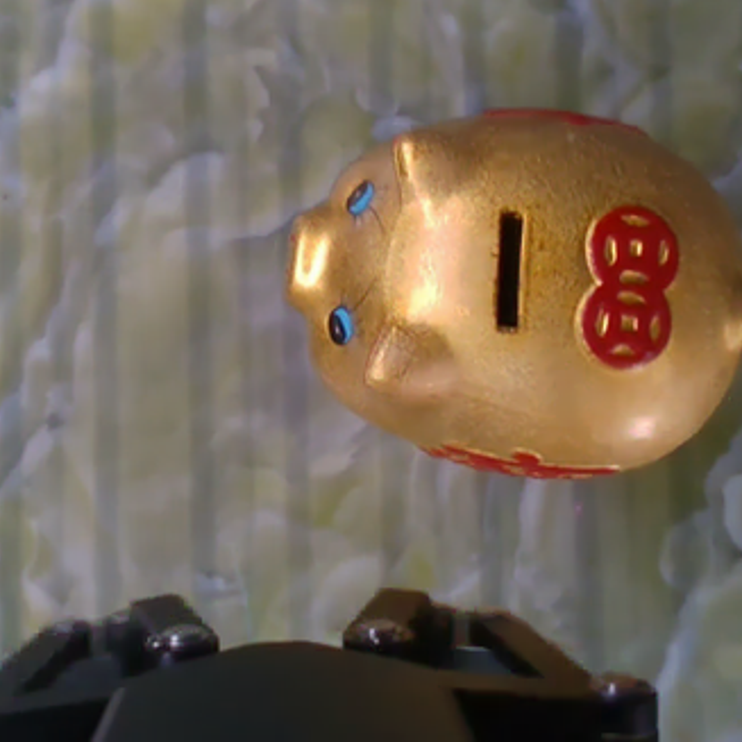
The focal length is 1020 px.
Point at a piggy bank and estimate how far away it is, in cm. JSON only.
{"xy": [523, 296], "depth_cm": 31.3}
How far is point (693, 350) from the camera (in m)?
0.32
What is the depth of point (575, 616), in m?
0.43
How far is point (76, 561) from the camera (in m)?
0.43
